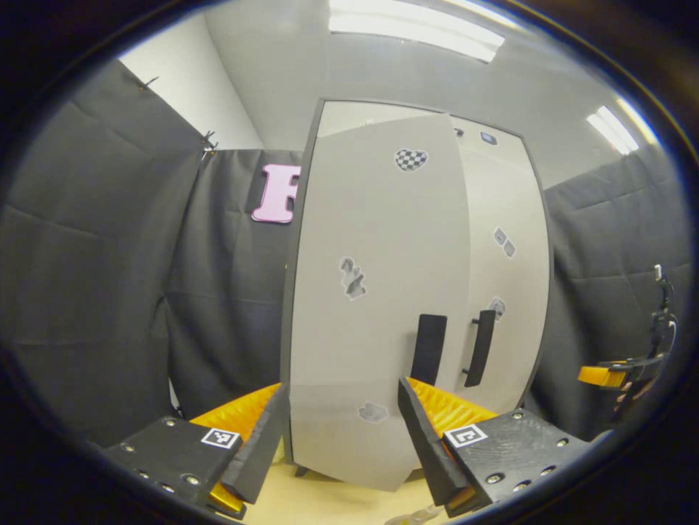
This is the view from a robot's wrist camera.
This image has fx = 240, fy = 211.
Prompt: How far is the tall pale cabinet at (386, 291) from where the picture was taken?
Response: Roughly 11.8 in from the viewpoint.

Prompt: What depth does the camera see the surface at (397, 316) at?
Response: Close to 11.3 in.

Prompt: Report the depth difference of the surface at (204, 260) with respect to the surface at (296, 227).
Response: Roughly 16.3 in farther from the camera.

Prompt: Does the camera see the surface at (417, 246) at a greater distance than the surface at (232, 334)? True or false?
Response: false

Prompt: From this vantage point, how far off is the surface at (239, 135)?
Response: Somewhere near 62.7 in.

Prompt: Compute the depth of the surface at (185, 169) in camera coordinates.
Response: It's 30.7 in away.

